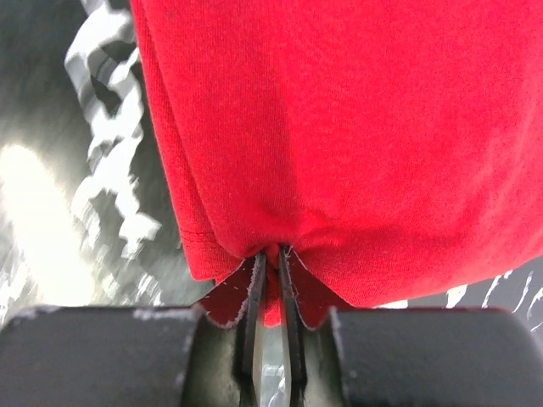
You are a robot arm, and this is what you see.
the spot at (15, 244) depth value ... 124 millimeters
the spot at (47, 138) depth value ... 115 millimeters
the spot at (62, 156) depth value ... 118 millimeters
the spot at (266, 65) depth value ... 117 millimeters
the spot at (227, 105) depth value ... 120 millimeters
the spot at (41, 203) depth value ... 122 millimeters
